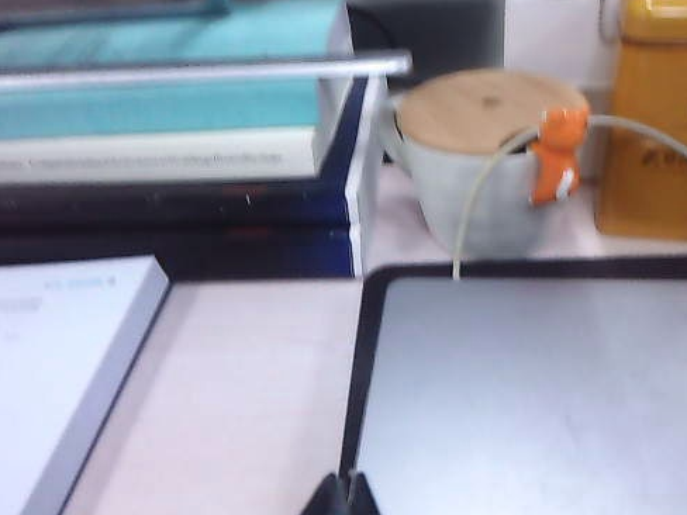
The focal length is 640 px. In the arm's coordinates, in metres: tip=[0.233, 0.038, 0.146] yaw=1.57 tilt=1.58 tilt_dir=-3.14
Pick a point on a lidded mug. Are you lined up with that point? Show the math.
Lidded mug: at (489, 172)
Spot straight below the gripper: below the image
Error right in the image ≈ 0.039 m
Error up in the image ≈ 0.218 m
Image right, in the arm's axes = (cos(yaw), sin(yaw)) = (cos(1.57), sin(1.57)) = (0.001, 1.000)
Image up, in the arm's axes = (-sin(yaw), cos(yaw)) = (-1.000, 0.001)
Move = error right * image right + error up * image up = 0.039 * (0.001, 1.000) + 0.218 * (-1.000, 0.001) = (-0.218, 0.039) m
Goal = tip + move = (0.233, 0.038) + (-0.218, 0.039) = (0.015, 0.077) m
Distance to move = sqrt((-0.218)^2 + 0.039^2) = 0.221 m
Lined up (within 0.02 m)? 0.221 >= 0.02, so no
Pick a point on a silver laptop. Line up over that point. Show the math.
Silver laptop: at (601, 418)
Spot straight below the gripper: below the image
Error right in the image ≈ 0.069 m
Error up in the image ≈ 0.103 m
Image right, in the arm's axes = (cos(yaw), sin(yaw)) = (cos(1.57), sin(1.57)) = (0.001, 1.000)
Image up, in the arm's axes = (-sin(yaw), cos(yaw)) = (-1.000, 0.001)
Move = error right * image right + error up * image up = 0.069 * (0.001, 1.000) + 0.103 * (-1.000, 0.001) = (-0.103, 0.069) m
Goal = tip + move = (0.233, 0.038) + (-0.103, 0.069) = (0.130, 0.107) m
Distance to move = sqrt((-0.103)^2 + 0.069^2) = 0.124 m
Lined up to begin with (within 0.02 m)? 0.124 >= 0.02, so no
